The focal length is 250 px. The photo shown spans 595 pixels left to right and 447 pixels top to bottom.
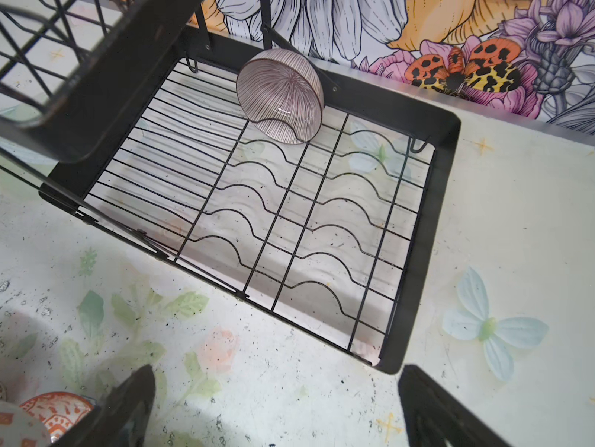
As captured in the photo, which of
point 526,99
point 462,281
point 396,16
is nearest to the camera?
point 462,281

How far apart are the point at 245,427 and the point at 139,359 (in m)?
0.139

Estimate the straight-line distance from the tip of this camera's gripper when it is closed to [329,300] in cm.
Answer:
21.5

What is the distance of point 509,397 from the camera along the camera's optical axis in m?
0.281

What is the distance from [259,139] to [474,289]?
327 millimetres

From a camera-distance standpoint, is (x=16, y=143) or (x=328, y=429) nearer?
(x=16, y=143)

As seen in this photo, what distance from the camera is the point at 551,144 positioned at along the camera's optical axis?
1.298 feet

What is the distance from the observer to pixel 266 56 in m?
0.268

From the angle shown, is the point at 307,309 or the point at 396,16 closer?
the point at 307,309

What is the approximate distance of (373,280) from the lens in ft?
1.014

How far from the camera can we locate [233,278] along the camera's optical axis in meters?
0.300

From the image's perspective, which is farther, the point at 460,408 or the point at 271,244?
the point at 271,244

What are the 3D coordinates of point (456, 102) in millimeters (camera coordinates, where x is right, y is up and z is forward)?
(251, 179, 433)

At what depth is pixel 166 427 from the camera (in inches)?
9.72

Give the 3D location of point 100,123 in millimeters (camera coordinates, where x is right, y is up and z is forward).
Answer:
(-69, 33, 84)

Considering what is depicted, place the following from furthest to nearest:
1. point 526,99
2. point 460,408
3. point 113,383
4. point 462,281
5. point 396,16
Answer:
1. point 526,99
2. point 396,16
3. point 462,281
4. point 113,383
5. point 460,408

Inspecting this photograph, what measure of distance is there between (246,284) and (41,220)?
296 millimetres

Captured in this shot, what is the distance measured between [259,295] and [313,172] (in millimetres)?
163

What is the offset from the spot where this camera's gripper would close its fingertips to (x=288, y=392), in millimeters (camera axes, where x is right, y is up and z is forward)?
(-2, -119, 175)

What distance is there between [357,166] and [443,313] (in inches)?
7.77

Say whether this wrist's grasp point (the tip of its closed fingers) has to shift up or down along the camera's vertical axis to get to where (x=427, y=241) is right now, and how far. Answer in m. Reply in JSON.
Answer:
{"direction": "up", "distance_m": 0.037}

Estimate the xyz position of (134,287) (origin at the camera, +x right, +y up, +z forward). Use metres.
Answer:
(-0.203, -0.075, 0.292)

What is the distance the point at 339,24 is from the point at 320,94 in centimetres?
19.1

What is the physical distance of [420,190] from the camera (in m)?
0.341

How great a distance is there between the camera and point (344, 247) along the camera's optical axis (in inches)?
12.47

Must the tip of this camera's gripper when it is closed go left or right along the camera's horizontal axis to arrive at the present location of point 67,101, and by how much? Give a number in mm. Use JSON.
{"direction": "left", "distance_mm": 63}

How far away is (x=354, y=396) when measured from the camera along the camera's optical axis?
270 mm
